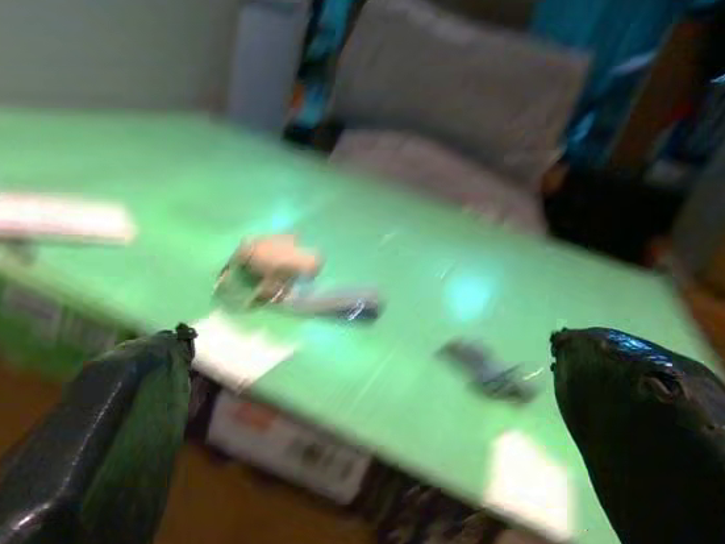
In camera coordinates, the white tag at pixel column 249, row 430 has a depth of 26.1 centimetres.
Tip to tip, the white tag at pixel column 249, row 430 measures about 7.9 centimetres.
